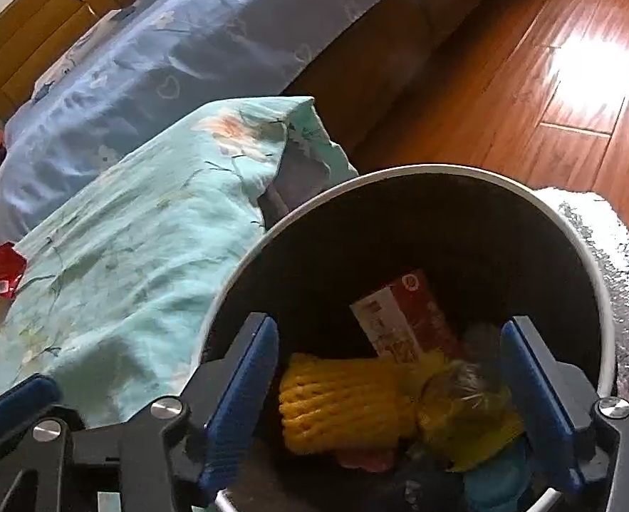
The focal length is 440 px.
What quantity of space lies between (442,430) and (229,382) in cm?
15.9

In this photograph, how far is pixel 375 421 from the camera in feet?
0.729

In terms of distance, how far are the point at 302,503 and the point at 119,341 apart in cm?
13.1

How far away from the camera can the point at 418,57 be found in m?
0.949

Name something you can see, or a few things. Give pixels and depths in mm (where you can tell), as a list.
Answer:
- blue scrap (493,486): 201 mm
- mint-green floral bedspread (142,262): 280 mm
- yellow foam fruit net (335,404)
- red-and-white cardboard carton (403,314): 253 mm
- polished wooden plank floor (623,4): 843 mm
- crumpled yellowish clear wrapper (466,408)

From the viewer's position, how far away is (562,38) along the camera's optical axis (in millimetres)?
886

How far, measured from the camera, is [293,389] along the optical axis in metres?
0.231

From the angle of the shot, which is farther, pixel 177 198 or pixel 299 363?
pixel 177 198

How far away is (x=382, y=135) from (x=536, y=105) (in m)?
0.363

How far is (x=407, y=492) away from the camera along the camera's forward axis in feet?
0.719

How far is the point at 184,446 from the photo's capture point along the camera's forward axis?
0.075 meters

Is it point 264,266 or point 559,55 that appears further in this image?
point 559,55

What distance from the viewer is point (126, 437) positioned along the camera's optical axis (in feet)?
0.233

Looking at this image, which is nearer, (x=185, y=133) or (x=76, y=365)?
(x=76, y=365)

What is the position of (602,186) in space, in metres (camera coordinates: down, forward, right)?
(-0.113, 0.641, 0.500)

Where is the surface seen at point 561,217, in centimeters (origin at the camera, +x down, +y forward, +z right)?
(-1.5, 16.7, 10.5)

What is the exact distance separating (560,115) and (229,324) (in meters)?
0.828

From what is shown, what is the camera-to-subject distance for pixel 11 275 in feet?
1.363
